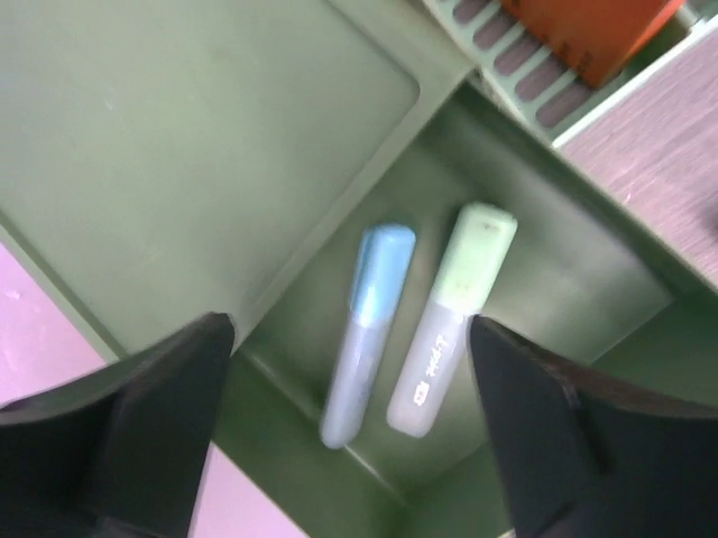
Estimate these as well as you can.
**Question:** Taking 0.13 m as the threshold, is pixel (436,428) beyond it from the camera? Answer yes or no.
**Answer:** yes

**Question:** 0.3 m: is pixel (337,299) farther than that from the camera? Answer yes or no.
**Answer:** no

**Question:** Along the viewing direction, how far away is pixel (125,502)?
**Answer:** From the lens, pixel (125,502) is about 0.079 m away.

**Question:** Pixel (700,197) farther than pixel (101,299) by?
**Answer:** From the camera, pixel (700,197) is more distant than pixel (101,299) by 0.094 m.

**Question:** What's the depth of pixel (413,18) in this frame?
**Answer:** The camera sees pixel (413,18) at a depth of 0.125 m.

**Question:** Check whether the distance from the camera to pixel (369,419) is below 0.2 m. Answer yes or no.
**Answer:** no

